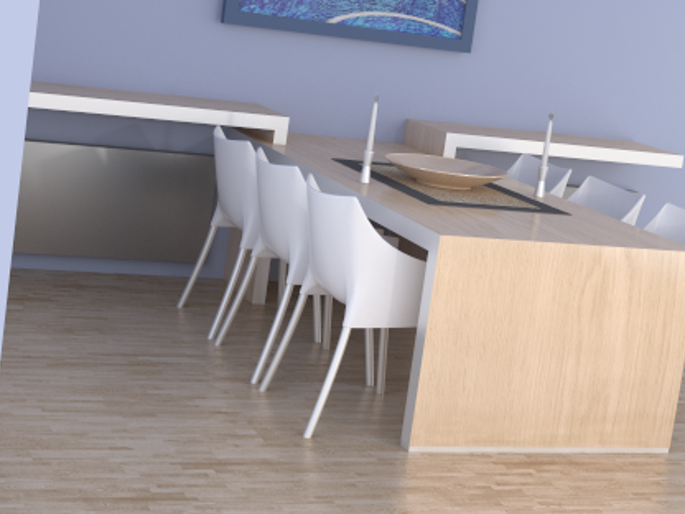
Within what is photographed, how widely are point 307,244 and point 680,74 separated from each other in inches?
122

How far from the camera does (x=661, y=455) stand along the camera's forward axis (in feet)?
16.7

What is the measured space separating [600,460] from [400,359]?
3.81 feet

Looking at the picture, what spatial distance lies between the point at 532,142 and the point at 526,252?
2.14 metres

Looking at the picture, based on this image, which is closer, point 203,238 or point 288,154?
point 288,154

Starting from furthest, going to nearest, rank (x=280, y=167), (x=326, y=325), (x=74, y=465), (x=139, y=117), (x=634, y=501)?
(x=139, y=117) → (x=326, y=325) → (x=280, y=167) → (x=634, y=501) → (x=74, y=465)

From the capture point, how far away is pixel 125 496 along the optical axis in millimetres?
4057

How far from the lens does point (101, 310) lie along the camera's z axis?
19.7 feet

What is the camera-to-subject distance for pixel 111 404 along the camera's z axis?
4.83 meters

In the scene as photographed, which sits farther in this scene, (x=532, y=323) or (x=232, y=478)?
(x=532, y=323)

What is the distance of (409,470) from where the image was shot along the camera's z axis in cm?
459

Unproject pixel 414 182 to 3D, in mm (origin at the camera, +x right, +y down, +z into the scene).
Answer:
(283, -296, 5747)

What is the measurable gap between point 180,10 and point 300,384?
2.05 metres

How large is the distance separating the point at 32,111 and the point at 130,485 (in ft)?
8.88

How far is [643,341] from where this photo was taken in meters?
4.99

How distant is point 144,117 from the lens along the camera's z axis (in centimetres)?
612

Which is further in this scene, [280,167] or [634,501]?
[280,167]

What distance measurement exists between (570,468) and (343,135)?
2593mm

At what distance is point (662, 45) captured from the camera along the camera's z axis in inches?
294

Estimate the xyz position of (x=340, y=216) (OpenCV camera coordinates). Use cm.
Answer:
(-1, -13, 473)

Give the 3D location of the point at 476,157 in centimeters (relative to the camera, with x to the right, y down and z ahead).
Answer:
(67, -50, 724)

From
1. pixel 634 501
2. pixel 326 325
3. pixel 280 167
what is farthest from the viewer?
pixel 326 325

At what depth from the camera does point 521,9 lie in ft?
23.4
